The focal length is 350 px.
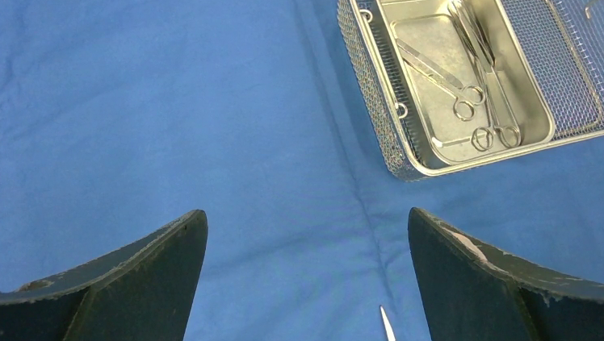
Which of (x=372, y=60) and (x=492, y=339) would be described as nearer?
(x=492, y=339)

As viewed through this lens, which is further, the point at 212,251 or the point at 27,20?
the point at 27,20

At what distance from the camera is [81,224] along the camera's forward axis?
0.334 m

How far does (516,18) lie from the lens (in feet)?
1.548

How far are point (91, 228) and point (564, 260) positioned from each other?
0.507 m

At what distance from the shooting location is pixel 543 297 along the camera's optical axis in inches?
2.44

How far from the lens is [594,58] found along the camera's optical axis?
45.3 cm

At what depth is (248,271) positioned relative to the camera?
0.342 meters

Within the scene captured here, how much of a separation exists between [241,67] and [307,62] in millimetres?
76

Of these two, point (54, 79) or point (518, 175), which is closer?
point (54, 79)

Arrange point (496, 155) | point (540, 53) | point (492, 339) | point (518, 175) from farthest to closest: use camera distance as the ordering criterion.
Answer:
point (540, 53) > point (518, 175) > point (496, 155) > point (492, 339)

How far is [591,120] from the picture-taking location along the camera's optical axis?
1.449 feet

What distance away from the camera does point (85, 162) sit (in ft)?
1.145

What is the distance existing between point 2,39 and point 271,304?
1.273 ft

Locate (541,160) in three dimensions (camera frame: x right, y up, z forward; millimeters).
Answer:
(295, 12, 420)

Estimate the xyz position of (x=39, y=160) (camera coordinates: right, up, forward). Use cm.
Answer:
(-25.6, 0.9, 34.3)

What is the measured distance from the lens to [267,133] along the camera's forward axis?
1.253ft

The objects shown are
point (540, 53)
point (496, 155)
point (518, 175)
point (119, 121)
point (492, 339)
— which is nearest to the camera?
point (492, 339)

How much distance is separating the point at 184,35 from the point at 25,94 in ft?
0.559

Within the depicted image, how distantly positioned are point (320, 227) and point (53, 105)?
0.986 ft

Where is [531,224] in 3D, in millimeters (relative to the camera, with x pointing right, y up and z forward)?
(267, -63, 396)

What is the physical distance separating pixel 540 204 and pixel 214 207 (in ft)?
1.231

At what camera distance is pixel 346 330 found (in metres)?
0.339
